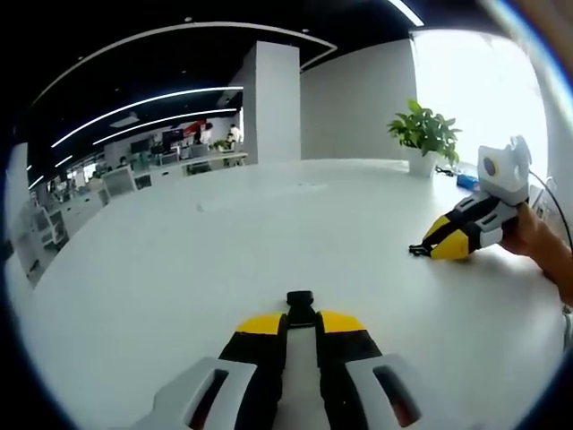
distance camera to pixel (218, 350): 9.9 cm
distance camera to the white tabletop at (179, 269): 17.6 cm
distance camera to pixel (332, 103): 262.7 cm
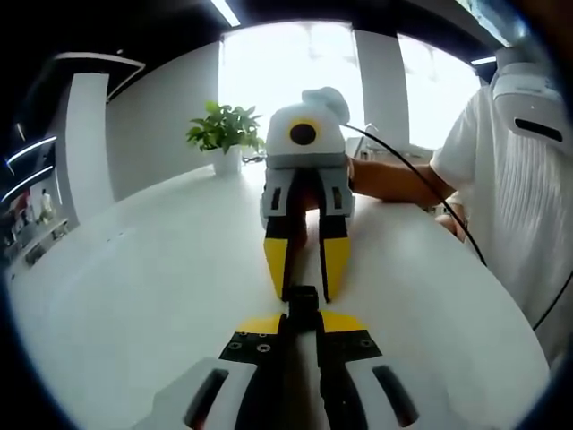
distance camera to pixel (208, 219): 31.7 cm
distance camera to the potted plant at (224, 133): 68.3 cm
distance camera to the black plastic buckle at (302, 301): 13.2 cm
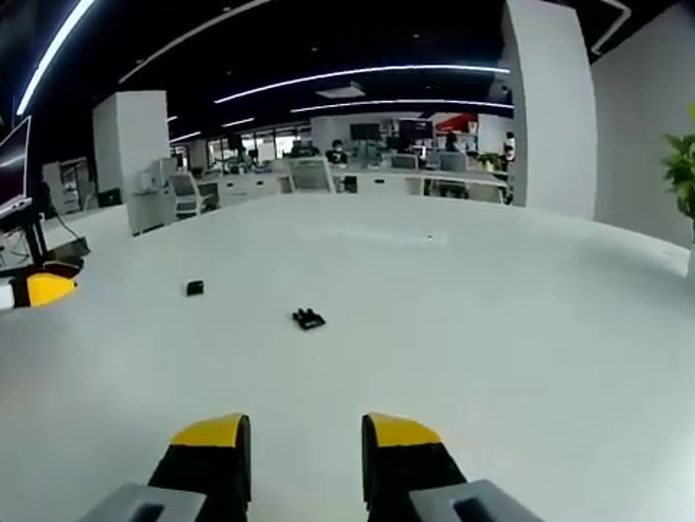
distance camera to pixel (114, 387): 15.8 cm
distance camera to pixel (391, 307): 27.6 cm
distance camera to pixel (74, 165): 351.8 cm
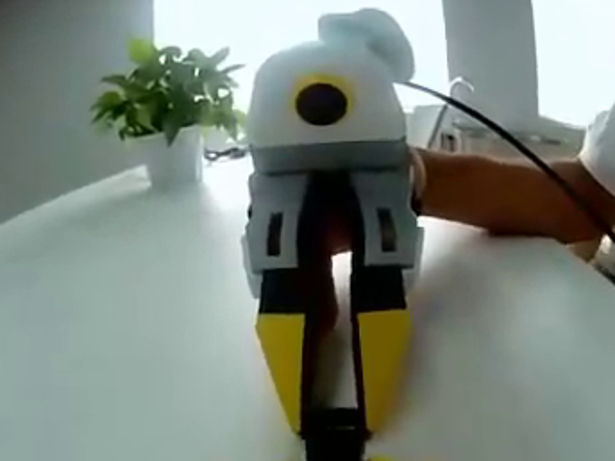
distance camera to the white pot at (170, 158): 79.4 cm
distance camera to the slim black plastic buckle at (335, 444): 12.4 cm
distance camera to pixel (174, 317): 24.2 cm
